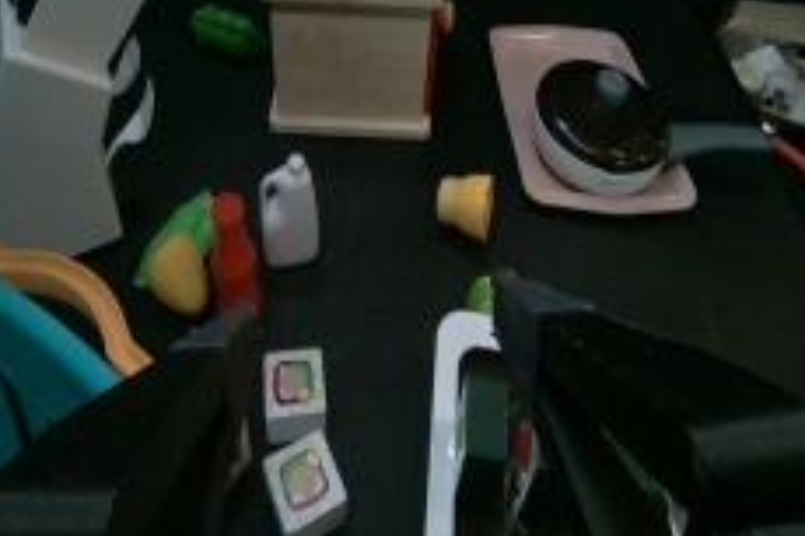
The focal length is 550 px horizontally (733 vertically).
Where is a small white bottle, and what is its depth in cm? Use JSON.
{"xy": [285, 211], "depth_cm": 37.8}
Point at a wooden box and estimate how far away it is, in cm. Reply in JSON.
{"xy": [355, 15], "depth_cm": 43.6}
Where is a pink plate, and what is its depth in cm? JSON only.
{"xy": [519, 78], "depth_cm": 55.2}
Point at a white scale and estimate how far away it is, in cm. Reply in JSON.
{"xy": [495, 492], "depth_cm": 26.9}
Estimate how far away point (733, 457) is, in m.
0.072
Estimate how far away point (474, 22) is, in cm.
61.4
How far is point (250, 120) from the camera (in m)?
0.501
